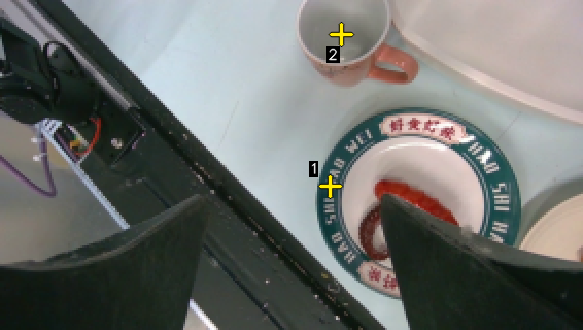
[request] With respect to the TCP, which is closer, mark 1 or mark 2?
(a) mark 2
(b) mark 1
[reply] b
